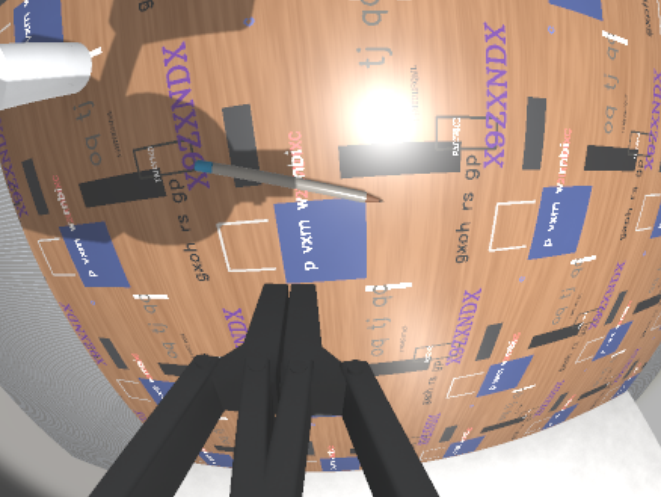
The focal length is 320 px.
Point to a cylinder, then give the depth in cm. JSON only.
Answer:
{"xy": [29, 73], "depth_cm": 10.3}

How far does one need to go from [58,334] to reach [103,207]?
2.292 metres

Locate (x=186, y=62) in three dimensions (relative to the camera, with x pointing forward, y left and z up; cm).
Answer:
(16.9, 9.4, 12.2)

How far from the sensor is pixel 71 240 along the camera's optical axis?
0.234 m

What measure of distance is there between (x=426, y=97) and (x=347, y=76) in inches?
2.14

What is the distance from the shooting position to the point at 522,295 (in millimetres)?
280

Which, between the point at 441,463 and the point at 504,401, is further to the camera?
the point at 441,463

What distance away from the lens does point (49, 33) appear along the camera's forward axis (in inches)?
5.41

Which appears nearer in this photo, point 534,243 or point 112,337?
point 534,243

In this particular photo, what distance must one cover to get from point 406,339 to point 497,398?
22.1 cm

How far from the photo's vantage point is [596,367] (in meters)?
0.382

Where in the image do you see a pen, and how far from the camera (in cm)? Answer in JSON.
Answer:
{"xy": [284, 182], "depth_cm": 20.7}

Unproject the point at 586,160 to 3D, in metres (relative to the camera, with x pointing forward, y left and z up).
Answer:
(0.210, -0.228, 0.072)

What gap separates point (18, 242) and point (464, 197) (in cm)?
216.1

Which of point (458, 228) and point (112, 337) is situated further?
point (112, 337)

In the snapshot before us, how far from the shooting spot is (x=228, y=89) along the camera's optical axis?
181 mm

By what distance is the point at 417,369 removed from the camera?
0.325m

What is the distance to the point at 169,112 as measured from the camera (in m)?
0.185

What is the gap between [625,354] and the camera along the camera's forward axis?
0.380m
